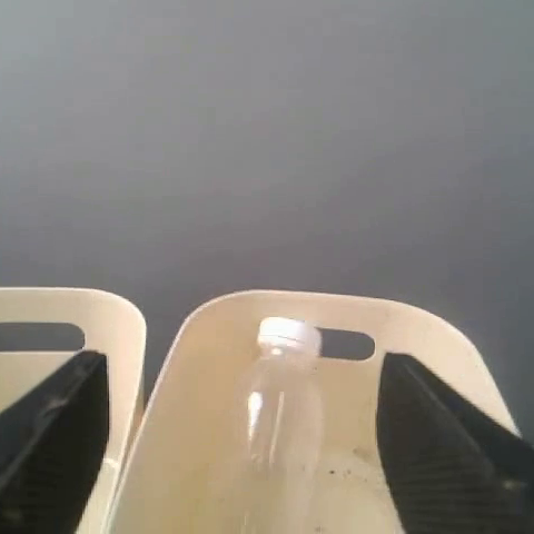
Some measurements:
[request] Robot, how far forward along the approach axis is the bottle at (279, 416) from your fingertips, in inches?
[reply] 9.4 inches
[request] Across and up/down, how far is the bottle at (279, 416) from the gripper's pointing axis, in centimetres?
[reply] right by 2.6 centimetres and down by 19.2 centimetres
